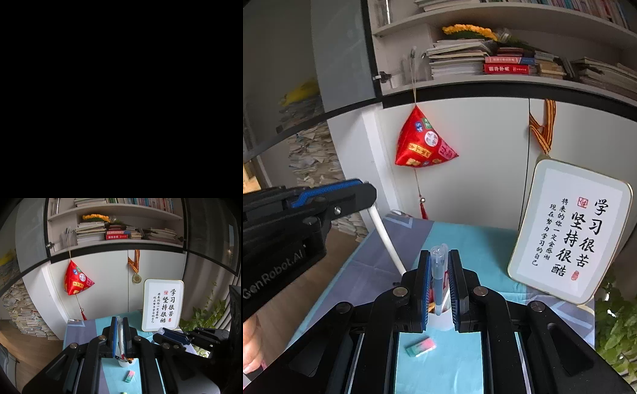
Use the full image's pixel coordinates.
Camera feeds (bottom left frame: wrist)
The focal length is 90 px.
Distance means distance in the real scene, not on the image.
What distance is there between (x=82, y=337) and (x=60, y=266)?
43.1 cm

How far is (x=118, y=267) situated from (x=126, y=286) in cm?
15.2

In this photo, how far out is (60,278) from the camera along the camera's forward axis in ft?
1.639

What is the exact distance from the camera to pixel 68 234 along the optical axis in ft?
1.294

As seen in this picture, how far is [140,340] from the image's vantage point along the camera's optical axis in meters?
0.074

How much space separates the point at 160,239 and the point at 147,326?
0.661m

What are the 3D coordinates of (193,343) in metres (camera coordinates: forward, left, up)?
(0.098, -0.114, -0.075)

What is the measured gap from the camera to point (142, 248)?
0.525 meters

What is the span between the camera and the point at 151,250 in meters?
0.534

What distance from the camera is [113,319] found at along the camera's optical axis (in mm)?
111

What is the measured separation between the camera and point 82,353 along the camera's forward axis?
0.198 feet

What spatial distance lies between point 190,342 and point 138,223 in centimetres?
92.1

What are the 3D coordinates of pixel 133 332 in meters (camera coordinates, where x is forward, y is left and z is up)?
(0.088, -0.012, -0.036)

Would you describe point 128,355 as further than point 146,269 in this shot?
No

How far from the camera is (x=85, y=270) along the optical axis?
0.517 meters

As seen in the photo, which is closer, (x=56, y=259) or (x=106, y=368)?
(x=106, y=368)

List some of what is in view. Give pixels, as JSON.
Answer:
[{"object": "white pen", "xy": [120, 338]}]

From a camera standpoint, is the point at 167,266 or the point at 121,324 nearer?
the point at 121,324
